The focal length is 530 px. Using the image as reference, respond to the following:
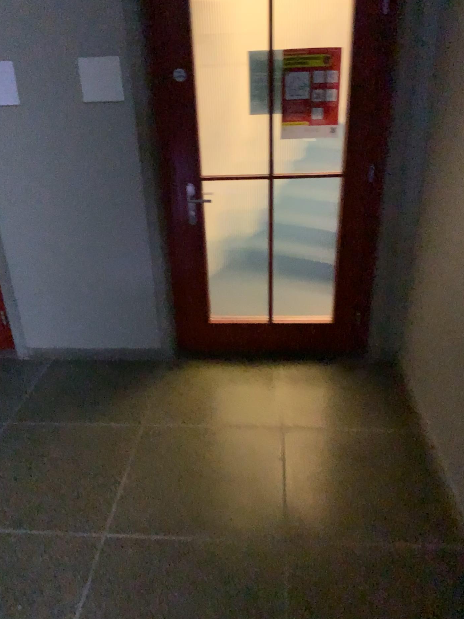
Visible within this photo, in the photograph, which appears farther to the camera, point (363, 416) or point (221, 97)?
point (221, 97)

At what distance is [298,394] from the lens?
295 centimetres

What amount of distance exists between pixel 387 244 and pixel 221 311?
4.29 feet

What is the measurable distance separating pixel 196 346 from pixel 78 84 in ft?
5.29

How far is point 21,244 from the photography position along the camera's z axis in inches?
120

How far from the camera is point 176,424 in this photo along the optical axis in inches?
108

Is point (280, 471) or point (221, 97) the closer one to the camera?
point (280, 471)

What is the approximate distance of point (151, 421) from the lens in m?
2.77

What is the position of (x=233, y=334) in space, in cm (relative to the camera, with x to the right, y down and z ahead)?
(1, 15, 329)

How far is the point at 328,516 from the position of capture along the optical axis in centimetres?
219

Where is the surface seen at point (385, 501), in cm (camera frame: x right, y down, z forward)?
(65, 81, 225)

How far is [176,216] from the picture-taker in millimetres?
2982

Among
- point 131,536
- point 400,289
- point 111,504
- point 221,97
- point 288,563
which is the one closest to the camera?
point 288,563

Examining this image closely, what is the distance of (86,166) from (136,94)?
468 millimetres

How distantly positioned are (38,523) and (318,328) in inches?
73.7

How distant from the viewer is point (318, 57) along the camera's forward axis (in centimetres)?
256

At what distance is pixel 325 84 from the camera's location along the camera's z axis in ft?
8.57

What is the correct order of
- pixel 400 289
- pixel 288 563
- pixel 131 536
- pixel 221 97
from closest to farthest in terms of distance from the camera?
pixel 288 563, pixel 131 536, pixel 400 289, pixel 221 97

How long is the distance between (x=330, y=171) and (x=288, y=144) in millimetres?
272

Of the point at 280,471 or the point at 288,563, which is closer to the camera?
the point at 288,563

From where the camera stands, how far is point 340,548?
6.72ft

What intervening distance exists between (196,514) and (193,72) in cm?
230

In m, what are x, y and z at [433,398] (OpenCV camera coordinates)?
(0.92, 0.41, 2.44)
